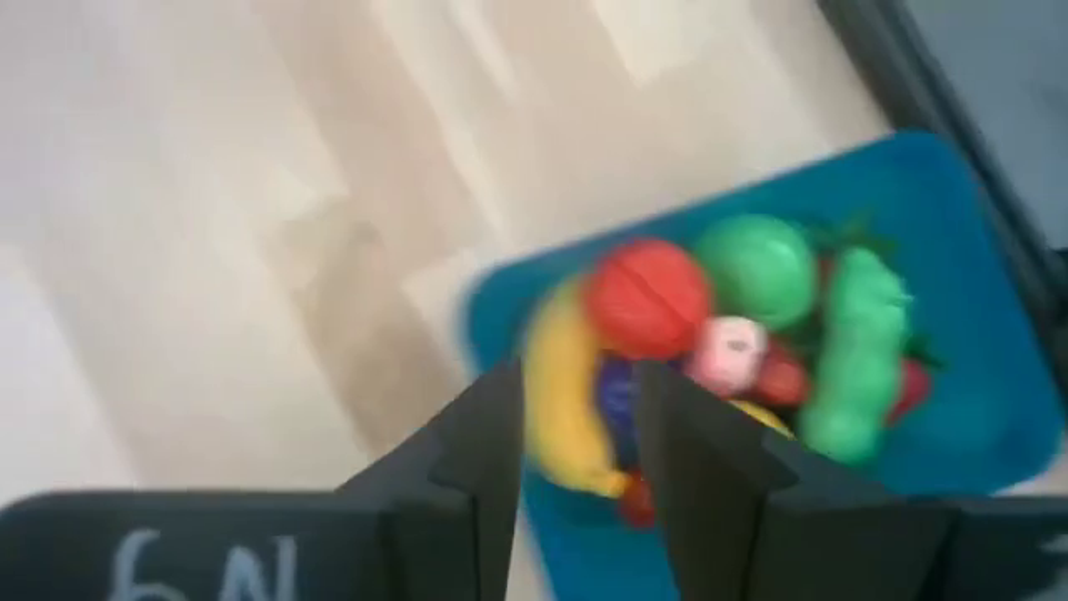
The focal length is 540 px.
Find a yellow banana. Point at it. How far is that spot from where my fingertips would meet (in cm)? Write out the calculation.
Where the fingertips would meet: pixel (585, 390), depth ~ 10.9 cm
Yellow banana: pixel (569, 443), depth ~ 21.1 cm
Forward = object depth - fingertip depth = 21.1 - 10.9 = 10.2 cm
Right of the fingertips ~ 0.4 cm
Down from the fingertips ~ 3.8 cm
Distance = sqrt(forward**2 + right**2 + down**2) = sqrt(10.2**2 + 0.4**2 + 3.8**2) = 10.9 cm
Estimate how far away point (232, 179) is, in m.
0.25
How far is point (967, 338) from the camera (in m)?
0.20
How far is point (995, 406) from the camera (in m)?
0.19
